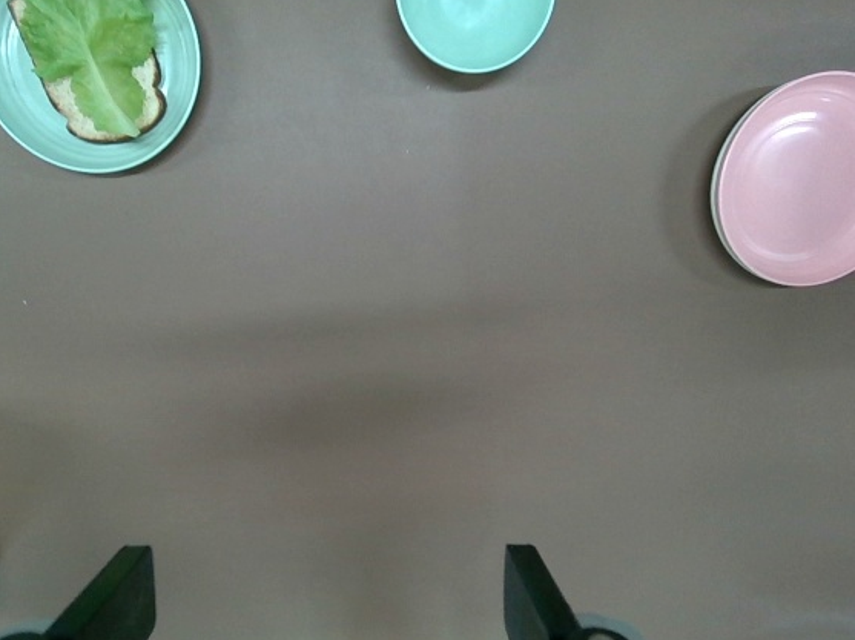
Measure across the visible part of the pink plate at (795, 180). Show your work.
Physical span ≈ 18.8 cm
Opposite edges: (782, 85), (782, 284)
Span in the image = 284 − 85 = 199 px
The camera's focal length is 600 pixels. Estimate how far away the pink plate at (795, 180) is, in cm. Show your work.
Distance = focal length × physical span ÷ span in the image = 600 × 18.8 ÷ 199 = 56.7 cm
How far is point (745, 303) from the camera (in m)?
0.61
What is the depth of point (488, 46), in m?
0.53
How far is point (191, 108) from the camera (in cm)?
54.5
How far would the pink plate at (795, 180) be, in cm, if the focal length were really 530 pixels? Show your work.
Distance = focal length × physical span ÷ span in the image = 530 × 18.8 ÷ 199 = 50.1 cm
